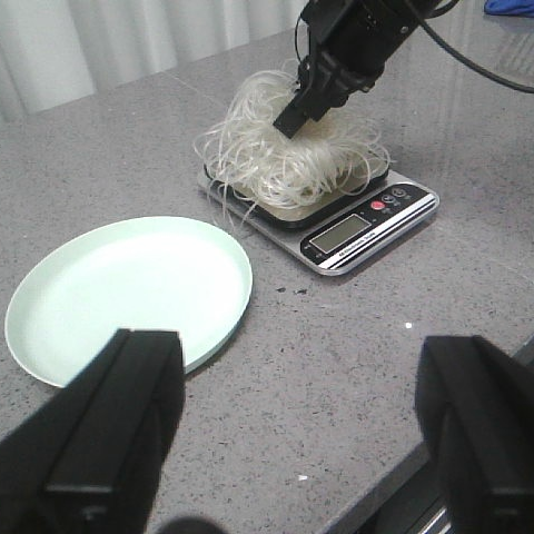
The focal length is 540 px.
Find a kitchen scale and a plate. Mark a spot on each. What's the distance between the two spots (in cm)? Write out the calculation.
Kitchen scale: at (334, 234), depth ≈ 45.8 cm
Plate: at (149, 273), depth ≈ 45.6 cm
Difference in the image plane ≈ 15.8 cm
Depth difference = 45.8 − 45.6 = 0.2 cm
Distance = √(difference in the image plane² + depth difference²) = √(15.8² + 0.2²) = 15.8 cm
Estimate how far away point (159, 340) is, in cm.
10.4
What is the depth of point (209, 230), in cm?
47.2
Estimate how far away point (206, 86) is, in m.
0.769
